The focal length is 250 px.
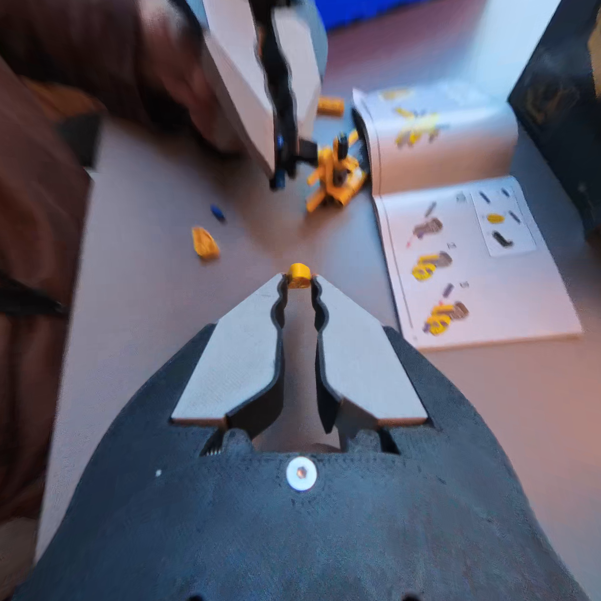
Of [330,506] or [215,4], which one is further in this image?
[215,4]

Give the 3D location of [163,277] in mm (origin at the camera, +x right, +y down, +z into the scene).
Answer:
(-107, -18, 198)

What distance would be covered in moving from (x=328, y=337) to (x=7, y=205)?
10.10 inches

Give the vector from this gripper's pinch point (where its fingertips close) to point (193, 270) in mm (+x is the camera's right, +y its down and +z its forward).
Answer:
(-83, -9, 44)

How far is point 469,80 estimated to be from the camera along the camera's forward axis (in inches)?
9.00

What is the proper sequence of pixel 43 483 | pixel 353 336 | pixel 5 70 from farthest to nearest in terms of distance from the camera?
pixel 43 483 → pixel 5 70 → pixel 353 336

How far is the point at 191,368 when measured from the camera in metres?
0.077

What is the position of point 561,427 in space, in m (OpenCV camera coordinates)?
(0.141, 0.069, 0.137)

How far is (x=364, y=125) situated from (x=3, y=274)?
28.3cm

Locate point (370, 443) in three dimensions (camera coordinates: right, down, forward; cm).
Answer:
(1.6, 3.3, 5.8)

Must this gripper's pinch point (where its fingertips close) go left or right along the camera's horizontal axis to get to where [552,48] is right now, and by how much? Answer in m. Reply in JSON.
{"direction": "right", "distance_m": 0.172}

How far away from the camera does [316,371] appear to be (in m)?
0.083

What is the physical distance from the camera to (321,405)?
0.080 metres

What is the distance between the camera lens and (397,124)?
0.188 meters

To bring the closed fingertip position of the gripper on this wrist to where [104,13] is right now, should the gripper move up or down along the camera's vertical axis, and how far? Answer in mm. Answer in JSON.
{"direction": "up", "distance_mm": 211}

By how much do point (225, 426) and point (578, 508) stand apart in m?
0.184

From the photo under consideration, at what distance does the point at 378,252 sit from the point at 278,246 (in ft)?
0.247

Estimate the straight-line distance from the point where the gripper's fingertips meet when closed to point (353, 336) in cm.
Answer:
7.1

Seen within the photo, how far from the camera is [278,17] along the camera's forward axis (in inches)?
5.40

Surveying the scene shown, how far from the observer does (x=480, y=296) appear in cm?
16.3

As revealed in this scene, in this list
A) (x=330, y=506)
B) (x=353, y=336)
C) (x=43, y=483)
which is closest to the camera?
(x=330, y=506)

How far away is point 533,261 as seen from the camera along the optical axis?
0.165 metres

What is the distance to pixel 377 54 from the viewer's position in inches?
10.08

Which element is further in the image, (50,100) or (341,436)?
(50,100)

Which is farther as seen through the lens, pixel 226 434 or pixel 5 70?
pixel 5 70

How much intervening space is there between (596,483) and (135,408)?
21.2 centimetres

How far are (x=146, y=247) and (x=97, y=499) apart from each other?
0.201 meters
